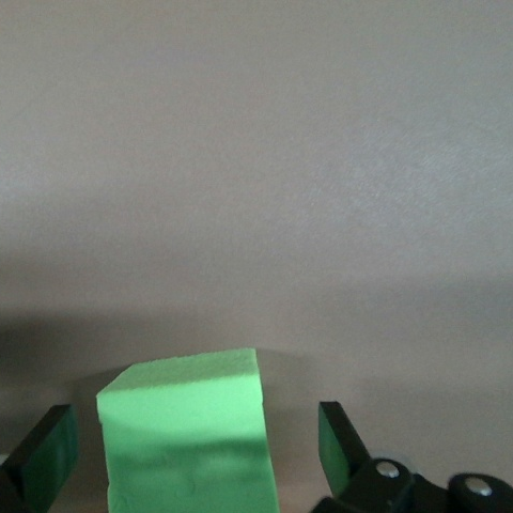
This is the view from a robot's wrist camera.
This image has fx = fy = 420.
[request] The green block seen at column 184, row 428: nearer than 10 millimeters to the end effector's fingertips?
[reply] no
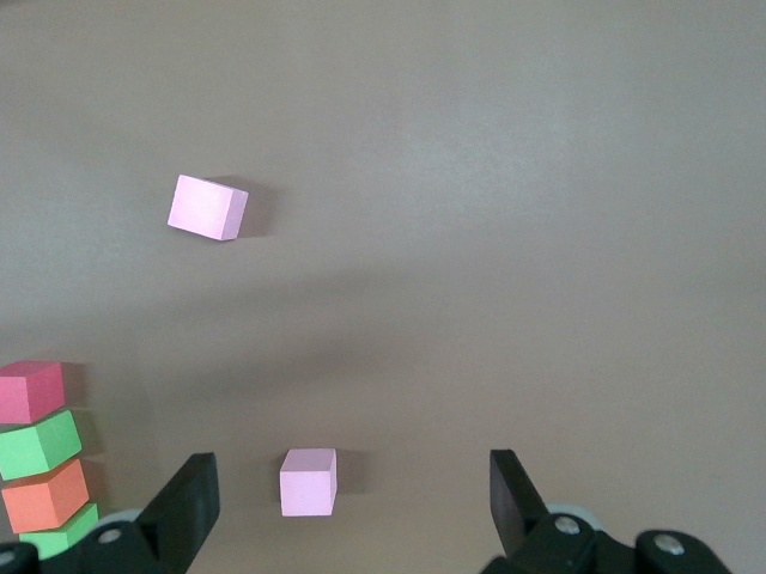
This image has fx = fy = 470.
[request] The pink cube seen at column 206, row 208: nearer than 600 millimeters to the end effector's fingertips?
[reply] yes
